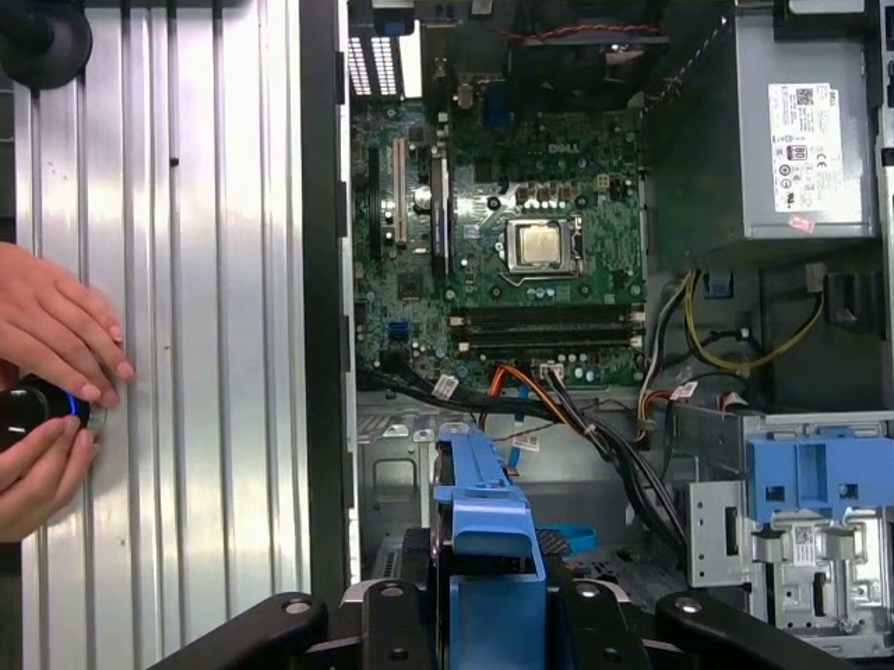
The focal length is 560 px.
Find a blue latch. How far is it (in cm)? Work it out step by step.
Location: (833, 471)
Endpoints: (819, 432), (822, 516)
Size in the image = √((822 - 819)² + (516 - 432)²) = 84 px
Physical size ≈ 4.9 cm
Depth = focal length · physical size / size in the image = 560 · 4.9 / 84 = 32.7 cm
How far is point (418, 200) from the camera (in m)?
0.46
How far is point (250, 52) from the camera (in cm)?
48.5
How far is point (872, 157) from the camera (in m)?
0.33
